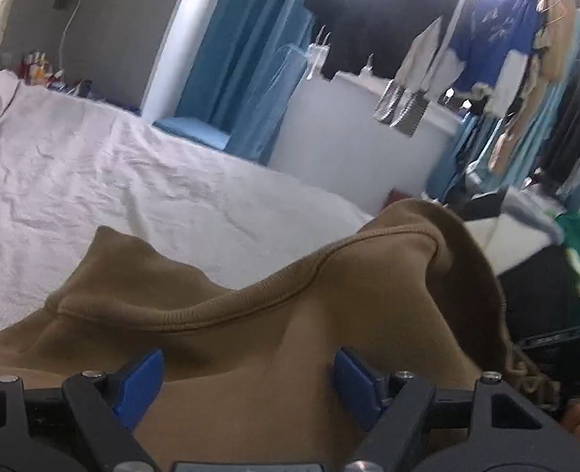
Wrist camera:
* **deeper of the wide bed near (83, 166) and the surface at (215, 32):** the surface at (215, 32)
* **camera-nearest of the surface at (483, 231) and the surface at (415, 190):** the surface at (483, 231)
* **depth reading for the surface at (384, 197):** 2.6 metres
